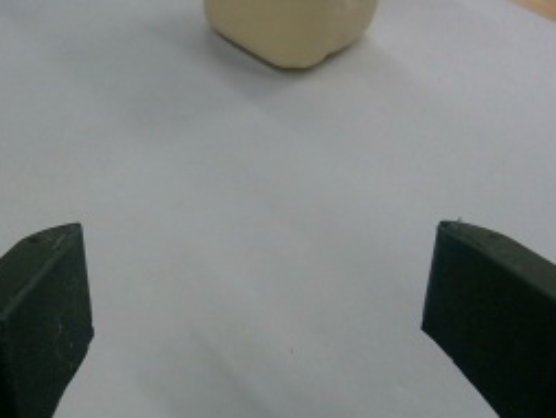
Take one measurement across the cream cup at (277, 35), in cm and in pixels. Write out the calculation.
Real size ~ 8.0 cm
Endpoints: (222, 35), (360, 35)
Size in pixels = 360 - 222 = 138 px
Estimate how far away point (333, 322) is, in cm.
18.3
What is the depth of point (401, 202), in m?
0.22
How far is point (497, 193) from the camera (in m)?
0.23
